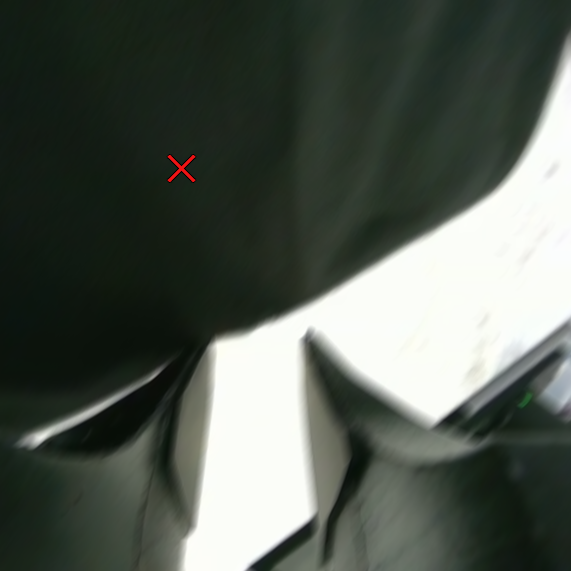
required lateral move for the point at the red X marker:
left
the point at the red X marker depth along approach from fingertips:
0.9 centimetres
